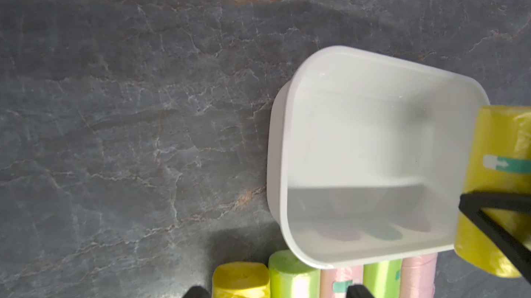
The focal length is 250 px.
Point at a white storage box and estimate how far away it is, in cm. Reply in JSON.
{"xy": [372, 117], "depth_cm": 28.3}
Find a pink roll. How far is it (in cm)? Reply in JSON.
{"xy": [416, 294], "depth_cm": 27.6}
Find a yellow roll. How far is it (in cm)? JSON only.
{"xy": [515, 132], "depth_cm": 18.4}
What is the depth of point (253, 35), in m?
0.228
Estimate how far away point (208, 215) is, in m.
0.226
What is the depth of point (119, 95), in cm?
19.3
